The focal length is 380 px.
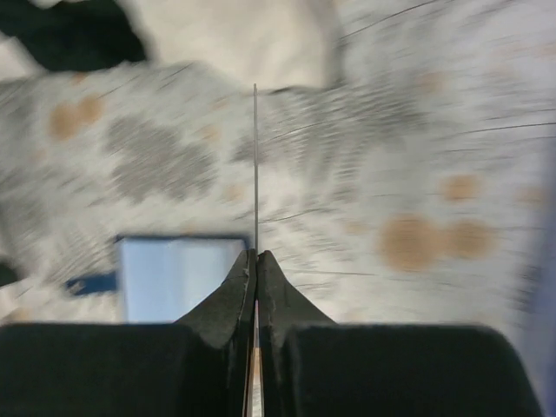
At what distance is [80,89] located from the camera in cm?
37.6

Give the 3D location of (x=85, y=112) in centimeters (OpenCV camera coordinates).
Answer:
(-19.9, -9.9, 37.8)

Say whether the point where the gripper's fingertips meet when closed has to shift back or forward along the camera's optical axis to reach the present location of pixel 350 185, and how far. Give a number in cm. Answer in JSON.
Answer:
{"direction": "forward", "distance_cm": 15.6}

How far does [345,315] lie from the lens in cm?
31.8

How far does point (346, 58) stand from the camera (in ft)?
0.967

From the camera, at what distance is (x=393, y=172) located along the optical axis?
0.963ft

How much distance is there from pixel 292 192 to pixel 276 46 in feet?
0.376

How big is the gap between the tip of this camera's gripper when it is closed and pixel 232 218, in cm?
19.4

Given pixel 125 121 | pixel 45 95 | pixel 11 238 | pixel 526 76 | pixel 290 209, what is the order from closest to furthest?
pixel 526 76 < pixel 290 209 < pixel 125 121 < pixel 45 95 < pixel 11 238

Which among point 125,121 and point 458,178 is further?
point 125,121

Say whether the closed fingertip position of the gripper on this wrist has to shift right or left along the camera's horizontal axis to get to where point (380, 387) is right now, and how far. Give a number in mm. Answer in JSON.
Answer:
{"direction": "right", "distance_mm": 16}

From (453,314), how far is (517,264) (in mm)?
58

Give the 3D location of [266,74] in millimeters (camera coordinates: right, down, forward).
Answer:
(-9, -101, 284)

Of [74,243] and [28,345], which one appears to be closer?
[28,345]

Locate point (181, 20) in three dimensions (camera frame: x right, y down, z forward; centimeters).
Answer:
(-6.5, -12.6, 25.0)

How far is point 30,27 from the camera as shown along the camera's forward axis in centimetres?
25.7

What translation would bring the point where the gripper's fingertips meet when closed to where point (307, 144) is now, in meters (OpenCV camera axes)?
(0.032, -0.072, 0.163)

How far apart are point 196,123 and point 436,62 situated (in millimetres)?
201

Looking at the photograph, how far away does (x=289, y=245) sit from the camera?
32.6 cm

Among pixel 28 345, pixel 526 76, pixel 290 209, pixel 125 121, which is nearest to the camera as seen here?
pixel 28 345

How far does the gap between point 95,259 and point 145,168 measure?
0.394 ft

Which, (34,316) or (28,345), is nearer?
(28,345)

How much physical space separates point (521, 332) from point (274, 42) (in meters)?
0.276

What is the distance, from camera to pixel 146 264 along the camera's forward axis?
1.196 feet

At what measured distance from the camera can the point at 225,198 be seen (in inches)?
13.37

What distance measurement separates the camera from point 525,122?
26.4cm

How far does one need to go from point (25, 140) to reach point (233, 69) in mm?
285
